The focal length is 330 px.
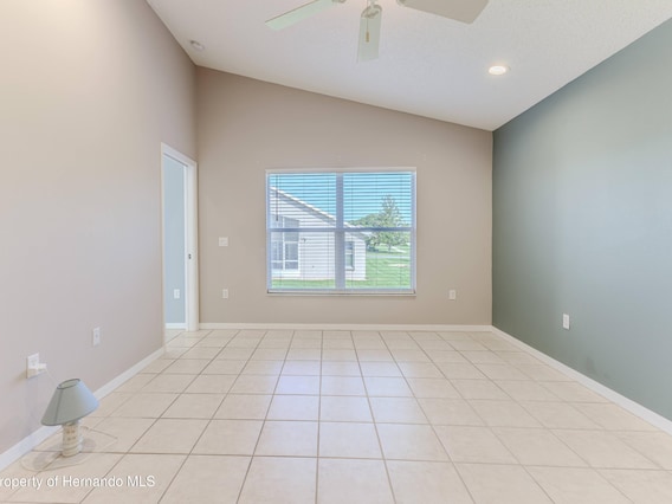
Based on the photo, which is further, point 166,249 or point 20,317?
point 166,249

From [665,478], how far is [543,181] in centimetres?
232

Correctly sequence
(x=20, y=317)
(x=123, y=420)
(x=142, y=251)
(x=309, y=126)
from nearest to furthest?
(x=20, y=317)
(x=123, y=420)
(x=142, y=251)
(x=309, y=126)

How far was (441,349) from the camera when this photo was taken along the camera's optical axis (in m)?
3.45

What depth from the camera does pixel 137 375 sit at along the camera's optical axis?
2700mm

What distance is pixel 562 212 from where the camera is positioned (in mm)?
2909

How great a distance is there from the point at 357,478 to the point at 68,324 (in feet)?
6.33

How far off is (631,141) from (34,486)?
3.86 m

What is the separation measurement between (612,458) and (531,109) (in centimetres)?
293

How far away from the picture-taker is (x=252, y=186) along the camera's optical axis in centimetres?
402

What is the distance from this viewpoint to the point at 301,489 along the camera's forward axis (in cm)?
149

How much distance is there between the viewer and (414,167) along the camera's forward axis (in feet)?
13.3

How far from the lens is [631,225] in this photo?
7.42ft

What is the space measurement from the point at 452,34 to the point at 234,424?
300 centimetres

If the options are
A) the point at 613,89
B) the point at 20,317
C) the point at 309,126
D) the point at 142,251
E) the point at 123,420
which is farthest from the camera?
the point at 309,126

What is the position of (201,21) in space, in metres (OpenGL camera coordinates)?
(-1.21, 2.07, -2.91)

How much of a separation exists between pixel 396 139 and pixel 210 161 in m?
2.29

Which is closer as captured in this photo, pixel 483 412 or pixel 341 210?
pixel 483 412

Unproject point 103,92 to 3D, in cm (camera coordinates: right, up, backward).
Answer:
(-168, 115, -230)

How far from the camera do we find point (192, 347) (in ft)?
11.2

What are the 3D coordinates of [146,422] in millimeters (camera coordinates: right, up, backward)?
(-1177, -1056, -1987)

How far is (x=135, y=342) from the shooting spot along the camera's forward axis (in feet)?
9.00
